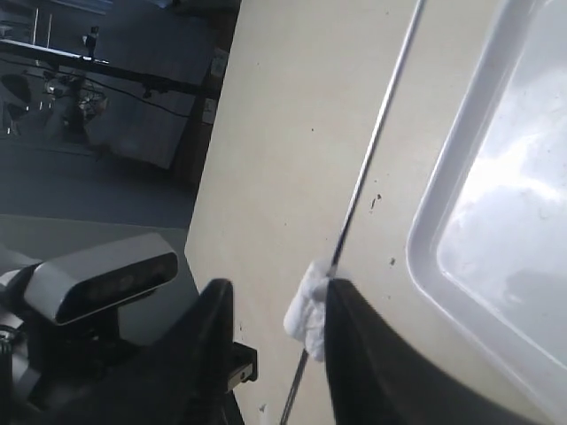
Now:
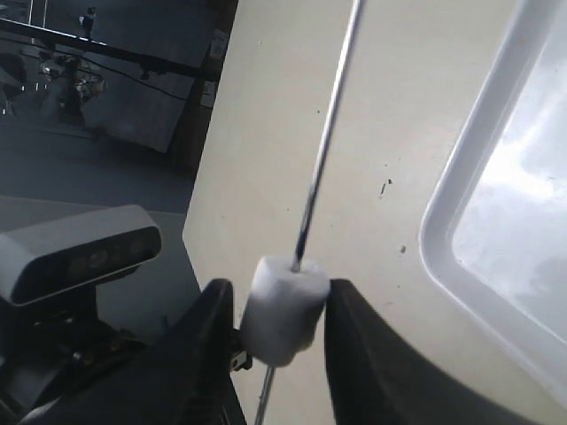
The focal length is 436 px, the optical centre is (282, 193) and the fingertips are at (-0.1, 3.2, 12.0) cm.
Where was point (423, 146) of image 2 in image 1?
[408, 163]
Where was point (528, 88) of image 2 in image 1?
[501, 108]
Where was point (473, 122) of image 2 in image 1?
[452, 141]
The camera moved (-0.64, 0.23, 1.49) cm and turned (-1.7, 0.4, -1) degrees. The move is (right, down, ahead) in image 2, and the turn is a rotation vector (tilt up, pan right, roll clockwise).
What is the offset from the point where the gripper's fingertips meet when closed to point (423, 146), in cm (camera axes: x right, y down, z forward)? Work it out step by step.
Same point in image 1: (408, 163)
Lens distortion: small
With the camera's turn undone = (408, 163) rotated by (1.7, -0.4, 1) degrees = (406, 152)
Shift in x = 406 - 423 = -17 px
Pixels from centre = 406 - 282 = 124 px
Depth = (focal length × move right - pixels from centre × move ahead) / shift = (436 × (-0.64) - 124 × 1.49) / (-17) = (-279.04 - 184.76) / (-17) = -463.8 / (-17) = 27.3 cm
Right of the camera = (x - centre x) × depth / focal length = (423 - 282) × 27.3 / 436 = 8.8 cm
Down from the camera = (y - centre y) × depth / focal length = (146 - 193) × 27.3 / 436 = -2.9 cm
From the fingertips = (right, down, depth) - fingertips = (8.8, -2.9, 27.3) - (-0.1, 3.2, 12.0) = (8.9, -6.1, 15.3) cm
Between the fingers? no
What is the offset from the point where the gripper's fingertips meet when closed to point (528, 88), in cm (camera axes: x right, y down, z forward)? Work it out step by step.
Same point in image 1: (501, 108)
Lens distortion: small
With the camera's turn undone = (501, 108) rotated by (1.7, -0.4, 1) degrees = (500, 99)
Shift in x = 500 - 528 = -28 px
Pixels from centre = 500 - 282 = 218 px
Depth = (focal length × move right - pixels from centre × move ahead) / shift = (436 × (-0.64) - 218 × 1.49) / (-28) = (-279.04 - 324.82) / (-28) = -603.86 / (-28) = 21.6 cm
Right of the camera = (x - centre x) × depth / focal length = (528 - 282) × 21.6 / 436 = 12.2 cm
Down from the camera = (y - centre y) × depth / focal length = (88 - 193) × 21.6 / 436 = -5.2 cm
From the fingertips = (right, down, depth) - fingertips = (12.2, -5.2, 21.6) - (-0.1, 3.2, 12.0) = (12.3, -8.4, 9.6) cm
Between the fingers? no
